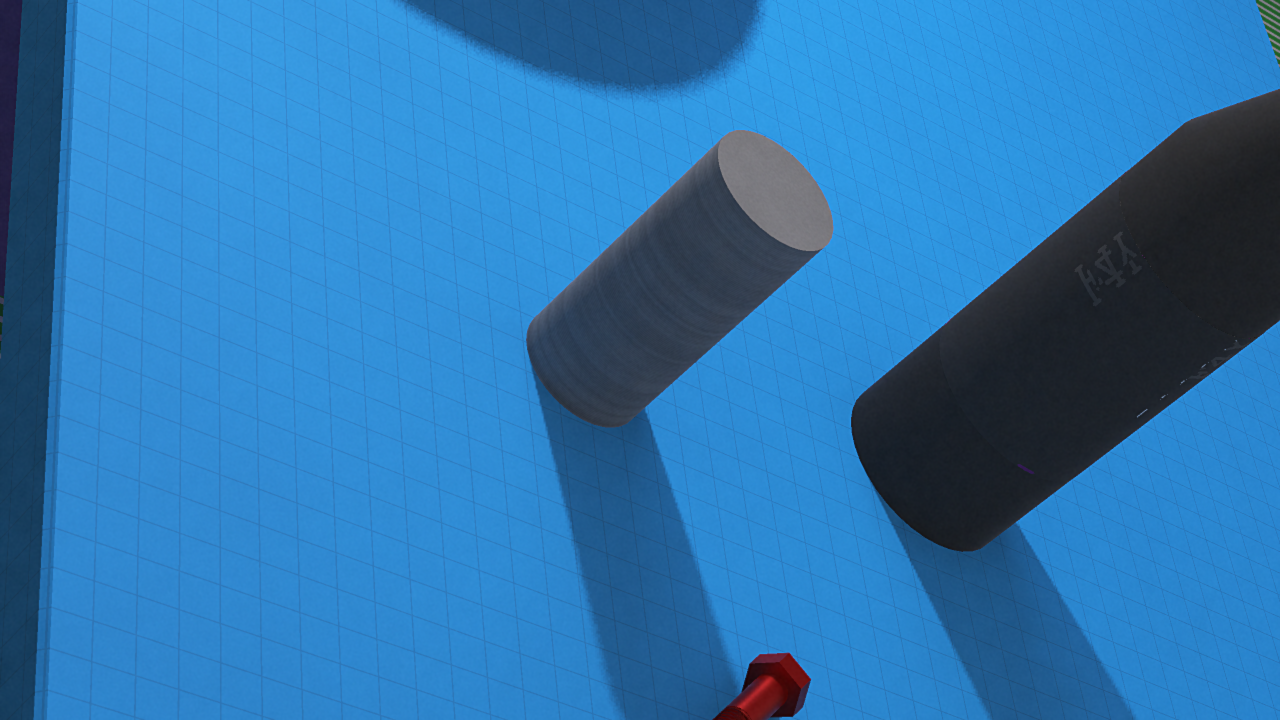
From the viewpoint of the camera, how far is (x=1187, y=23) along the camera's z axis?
119.9 cm

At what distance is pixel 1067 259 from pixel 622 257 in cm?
13.5

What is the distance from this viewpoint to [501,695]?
0.68 m

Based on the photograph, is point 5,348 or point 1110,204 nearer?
point 5,348

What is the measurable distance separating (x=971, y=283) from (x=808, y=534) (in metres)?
0.18

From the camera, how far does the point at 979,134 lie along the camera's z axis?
1015mm

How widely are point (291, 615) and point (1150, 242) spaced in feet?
0.88

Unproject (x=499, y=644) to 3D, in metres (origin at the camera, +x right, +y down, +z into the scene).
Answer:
(-0.035, 0.070, 0.691)

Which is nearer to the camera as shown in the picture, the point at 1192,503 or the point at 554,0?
the point at 554,0

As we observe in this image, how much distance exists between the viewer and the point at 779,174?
73.8cm

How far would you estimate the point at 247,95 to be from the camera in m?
0.75

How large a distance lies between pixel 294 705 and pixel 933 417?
0.26 metres

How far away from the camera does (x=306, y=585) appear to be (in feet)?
2.17

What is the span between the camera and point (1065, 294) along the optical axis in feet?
2.60

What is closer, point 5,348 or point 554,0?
point 5,348

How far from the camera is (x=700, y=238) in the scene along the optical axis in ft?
2.38

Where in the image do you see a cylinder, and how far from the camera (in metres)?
(679,279), 0.732 metres

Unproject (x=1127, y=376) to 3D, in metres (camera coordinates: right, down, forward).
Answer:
(0.137, 0.005, 0.791)
